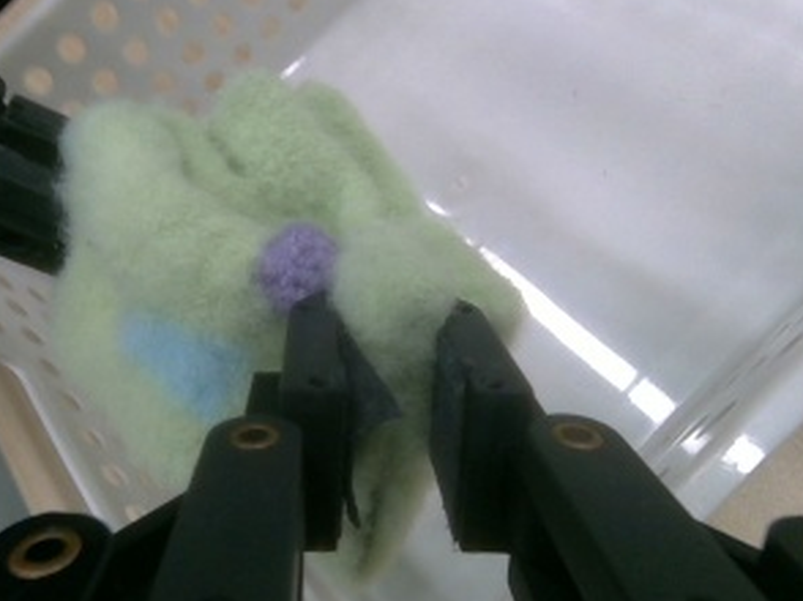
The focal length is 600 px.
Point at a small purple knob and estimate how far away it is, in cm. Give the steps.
Location: (296, 263)
Endpoints: (262, 282), (333, 242)
Apparent span = √((333 − 262)² + (282 − 242)²) = 81 px
Physical span ≈ 1.4 cm
Distance from the camera = focal length × physical span ÷ apparent span = 600 × 1.4 ÷ 81 = 10.4 cm
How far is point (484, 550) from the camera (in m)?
0.08
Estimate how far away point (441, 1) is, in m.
0.23
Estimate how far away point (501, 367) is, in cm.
7.8
